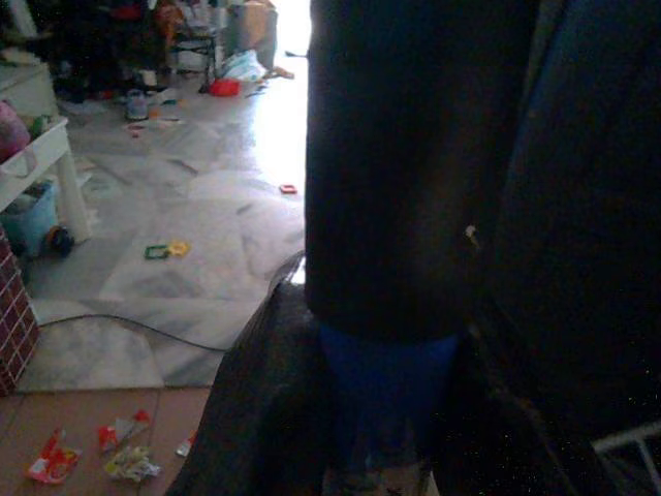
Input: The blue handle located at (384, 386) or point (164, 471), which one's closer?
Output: The blue handle located at (384, 386), by the look of it.
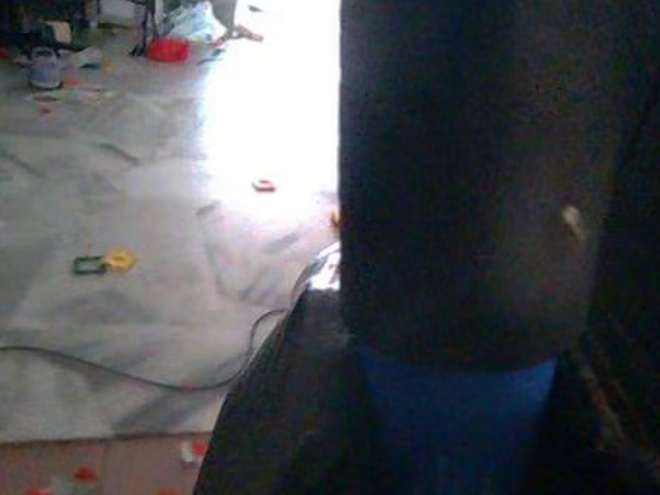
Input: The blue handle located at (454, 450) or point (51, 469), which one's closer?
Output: The blue handle located at (454, 450), by the look of it.
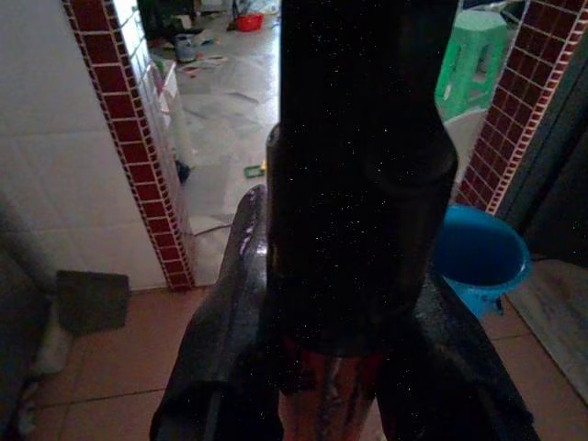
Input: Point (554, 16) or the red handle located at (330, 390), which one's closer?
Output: The red handle located at (330, 390), by the look of it.
